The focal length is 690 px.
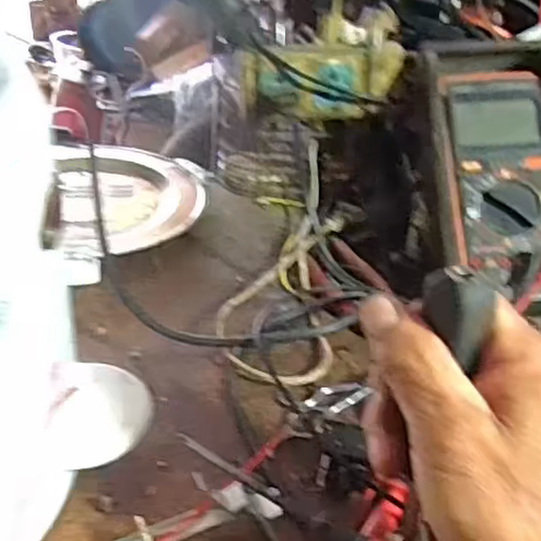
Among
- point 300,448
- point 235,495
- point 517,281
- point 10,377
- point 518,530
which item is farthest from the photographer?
point 517,281

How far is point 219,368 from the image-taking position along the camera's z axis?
440mm

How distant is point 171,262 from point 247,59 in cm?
16.7

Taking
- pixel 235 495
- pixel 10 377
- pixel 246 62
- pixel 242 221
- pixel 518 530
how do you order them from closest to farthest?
pixel 518 530
pixel 10 377
pixel 235 495
pixel 246 62
pixel 242 221

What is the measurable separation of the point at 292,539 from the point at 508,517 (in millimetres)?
149

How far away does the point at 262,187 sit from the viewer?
2.024 feet

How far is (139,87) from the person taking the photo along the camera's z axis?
190.5cm

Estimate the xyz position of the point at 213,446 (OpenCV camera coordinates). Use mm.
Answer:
(-33, 101, 393)

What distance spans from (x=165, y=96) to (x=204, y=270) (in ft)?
4.59

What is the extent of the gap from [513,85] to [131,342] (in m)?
0.34

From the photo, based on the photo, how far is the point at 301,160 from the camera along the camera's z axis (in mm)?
609

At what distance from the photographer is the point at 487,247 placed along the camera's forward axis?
48.3cm

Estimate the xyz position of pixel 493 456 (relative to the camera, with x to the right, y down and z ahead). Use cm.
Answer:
(7.8, 6.5, 23.8)

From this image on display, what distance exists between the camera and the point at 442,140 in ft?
1.63

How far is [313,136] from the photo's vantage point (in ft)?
1.97

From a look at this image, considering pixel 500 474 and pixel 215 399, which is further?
pixel 215 399

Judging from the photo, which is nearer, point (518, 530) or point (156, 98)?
point (518, 530)

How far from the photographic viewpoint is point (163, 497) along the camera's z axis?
36.0 cm

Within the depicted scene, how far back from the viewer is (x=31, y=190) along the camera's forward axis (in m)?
0.27

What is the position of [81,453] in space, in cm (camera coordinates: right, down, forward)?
(-9.1, 8.8, 33.2)

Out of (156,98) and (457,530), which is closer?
(457,530)

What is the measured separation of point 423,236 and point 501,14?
277mm

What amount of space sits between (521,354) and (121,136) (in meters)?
1.77
